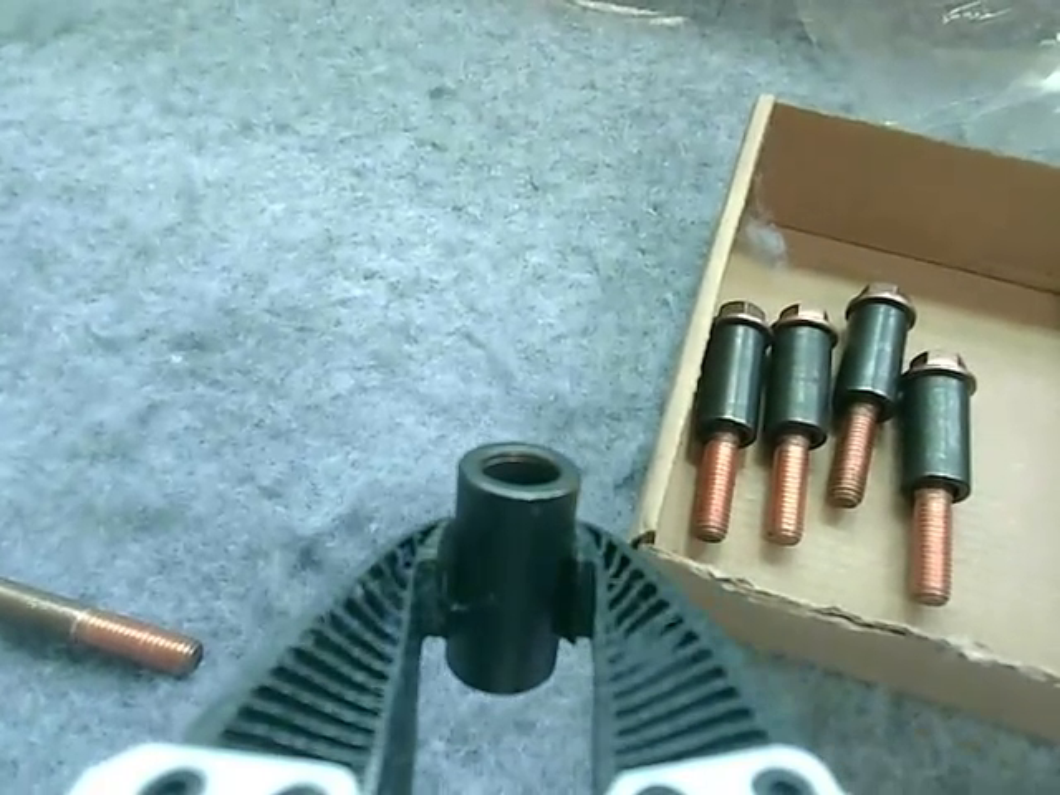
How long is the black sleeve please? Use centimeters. About 4.1cm
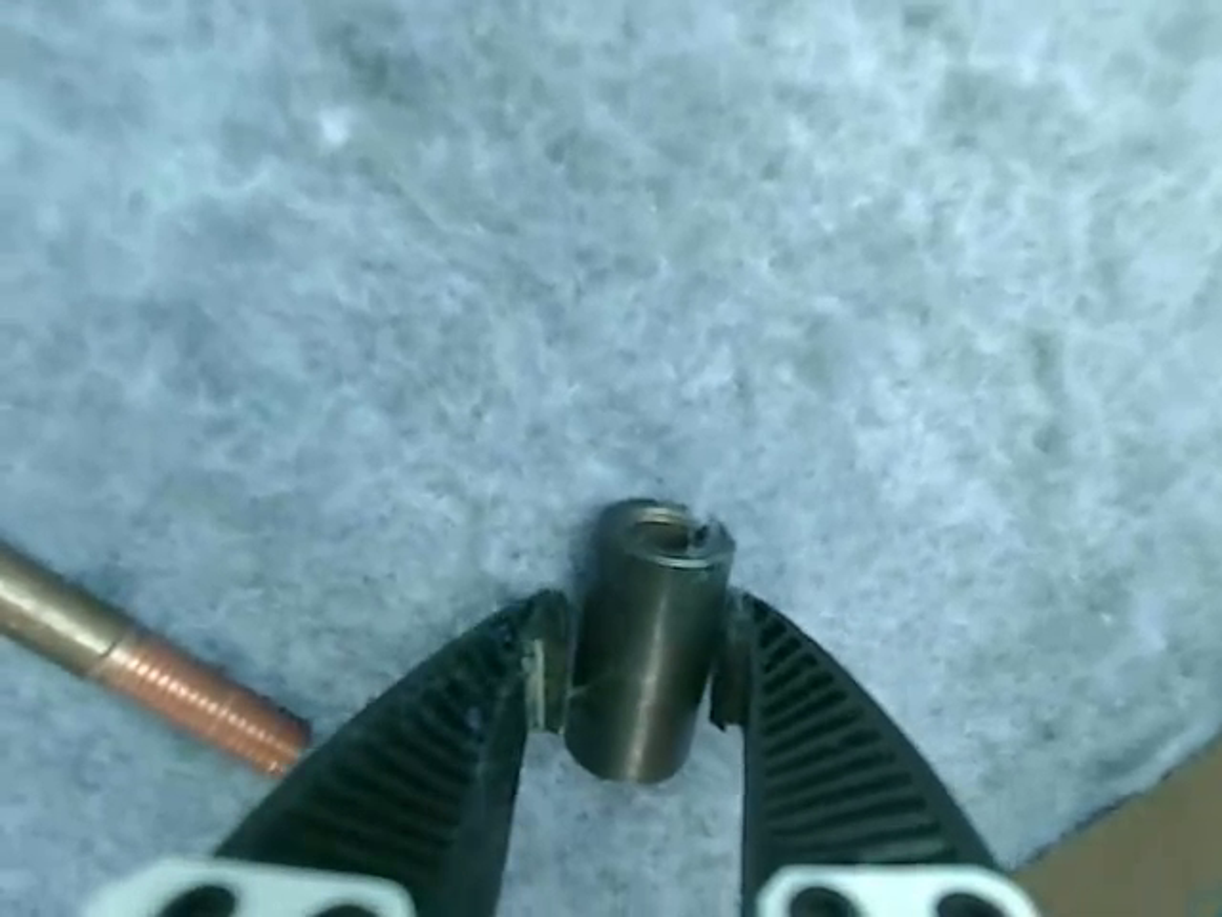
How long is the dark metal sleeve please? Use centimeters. About 3.7cm
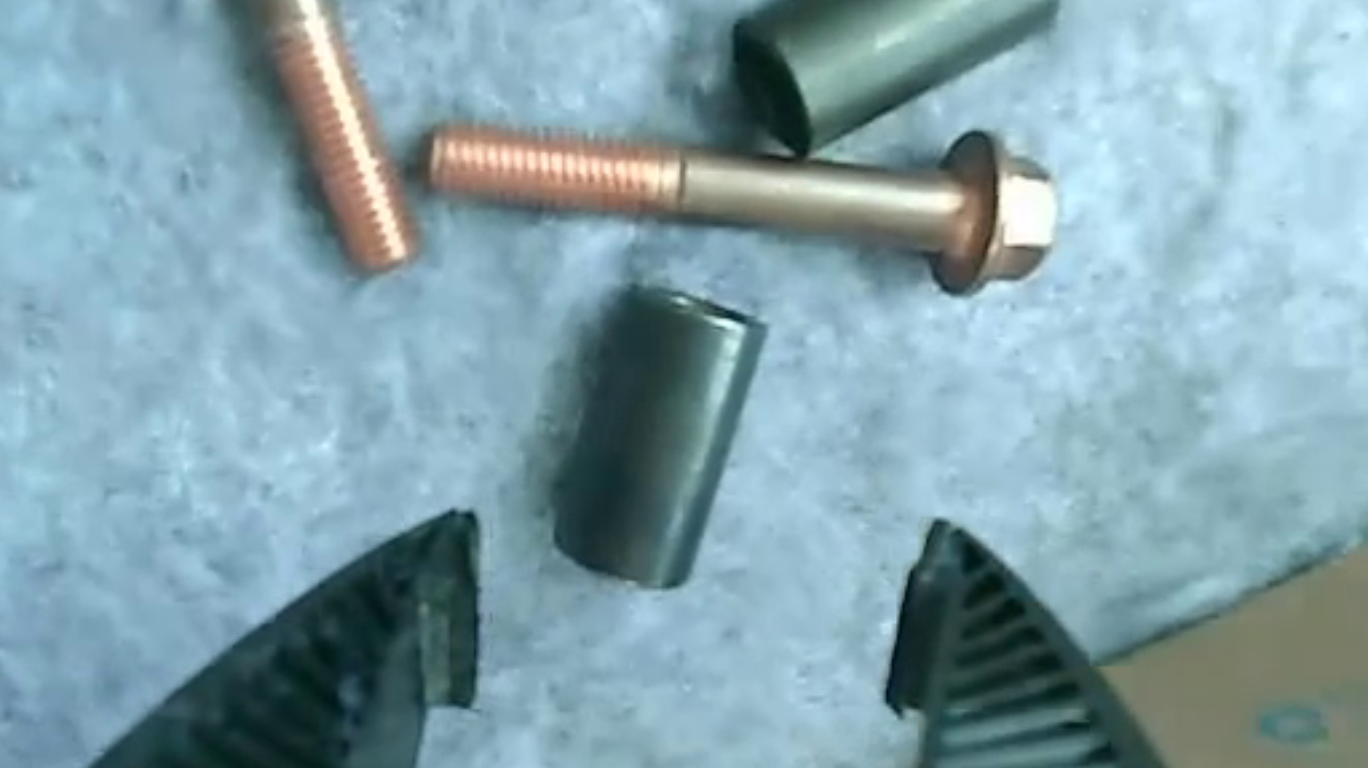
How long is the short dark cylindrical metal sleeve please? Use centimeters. About 3.5cm
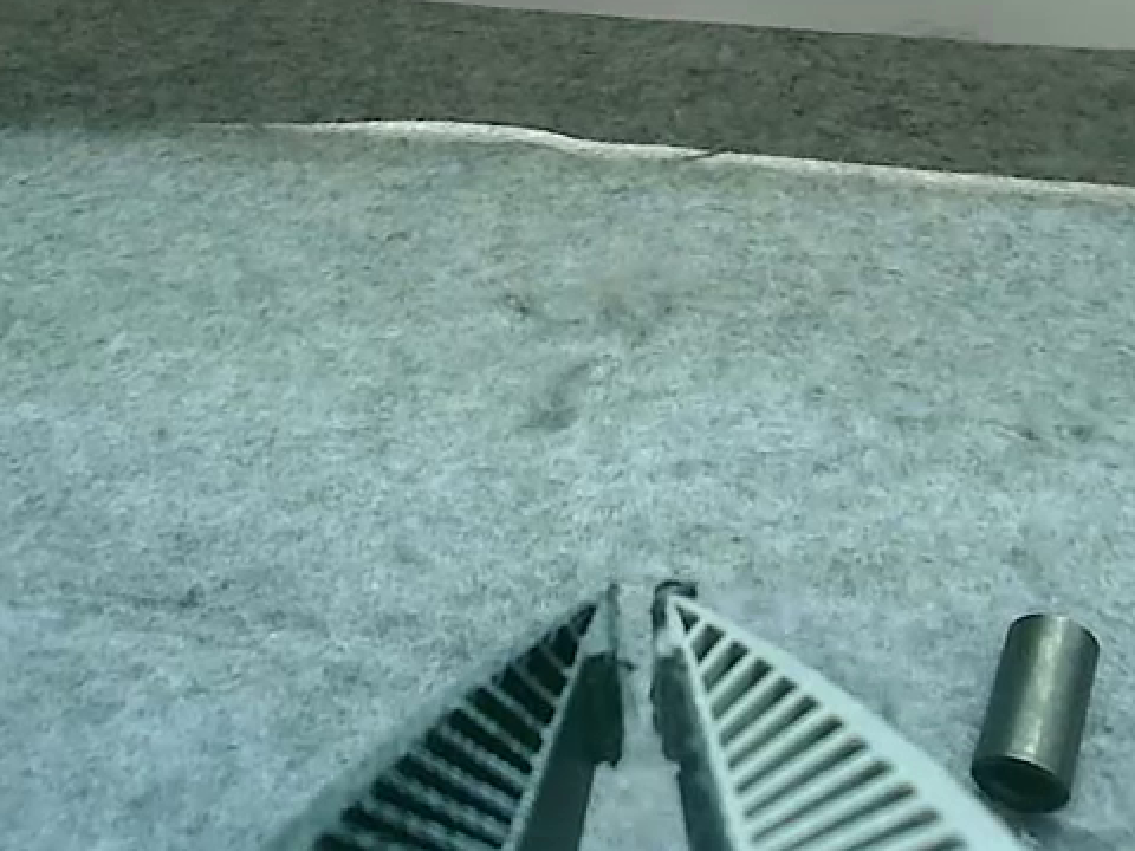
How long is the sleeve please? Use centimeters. About 3.9cm
